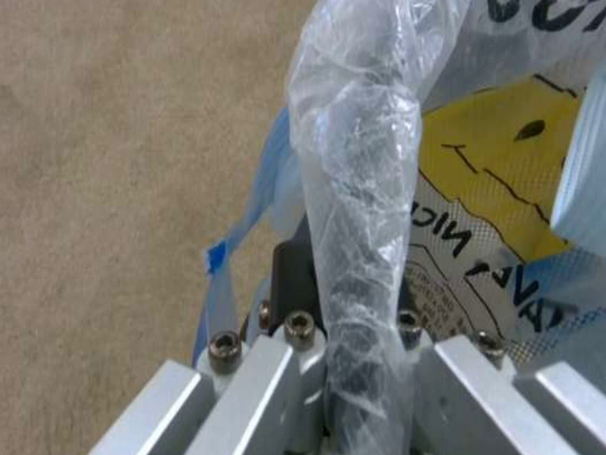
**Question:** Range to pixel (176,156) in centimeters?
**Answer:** 55.6

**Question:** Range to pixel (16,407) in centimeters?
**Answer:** 37.6

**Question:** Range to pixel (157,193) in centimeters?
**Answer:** 52.2

